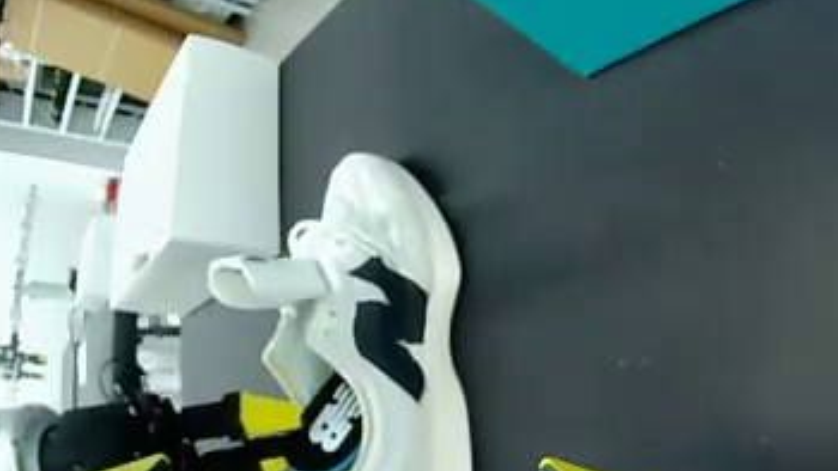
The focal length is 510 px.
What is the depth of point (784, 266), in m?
0.188
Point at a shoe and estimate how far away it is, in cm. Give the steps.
Position in the image: (367, 280)
Edges: (270, 371), (453, 307)
Size in the image = sqrt((453 - 270)^2 + (371 - 307)^2) = 194 px
True size: about 14.0 cm
Depth = focal length * true size / size in the image = 510 * 14.0 / 194 = 36.8 cm
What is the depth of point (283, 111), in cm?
65.5
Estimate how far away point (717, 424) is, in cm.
20.9
